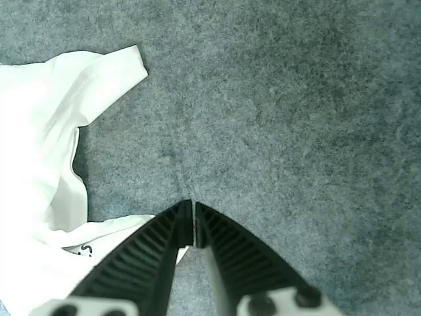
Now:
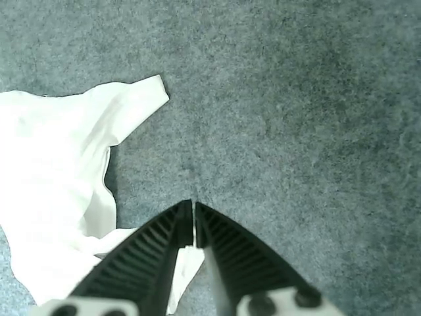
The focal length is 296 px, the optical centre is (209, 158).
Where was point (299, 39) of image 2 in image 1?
[299, 12]
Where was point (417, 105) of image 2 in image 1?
[418, 96]
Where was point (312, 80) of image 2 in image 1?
[310, 62]
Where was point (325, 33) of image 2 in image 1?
[329, 7]
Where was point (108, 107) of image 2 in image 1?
[75, 82]
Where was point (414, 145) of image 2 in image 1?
[410, 138]
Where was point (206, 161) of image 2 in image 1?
[188, 147]
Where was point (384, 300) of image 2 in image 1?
[364, 292]
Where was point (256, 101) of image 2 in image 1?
[247, 83]
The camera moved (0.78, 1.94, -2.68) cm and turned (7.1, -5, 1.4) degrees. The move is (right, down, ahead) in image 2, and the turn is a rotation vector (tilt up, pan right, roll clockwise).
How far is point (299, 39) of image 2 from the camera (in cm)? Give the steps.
In image 1: (299, 12)
Lens distortion: small
With the camera's turn undone = (299, 12) rotated by (-7.1, 5, -1.4) degrees = (319, 49)
Shift in x = 319 − 299 = 20 px
Pixels from centre = 319 − 209 = 110 px
Depth = (focal length × move right − pixels from centre × move ahead) / shift = (296 × 0.78 − 110 × (-2.68)) / 20 = (230.88 − (-294.8)) / 20 = 525.68 / 20 = 26.3 cm
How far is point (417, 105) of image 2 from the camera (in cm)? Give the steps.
In image 1: (418, 96)
Lens distortion: small
With the camera's turn undone = (418, 96) rotated by (-7.1, 5, -1.4) degrees = (453, 125)
Shift in x = 453 − 417 = 36 px
Pixels from centre = 453 − 209 = 244 px
Depth = (focal length × move right − pixels from centre × move ahead) / shift = (296 × 0.78 − 244 × (-2.68)) / 36 = (230.88 − (-653.92)) / 36 = 884.8 / 36 = 24.6 cm
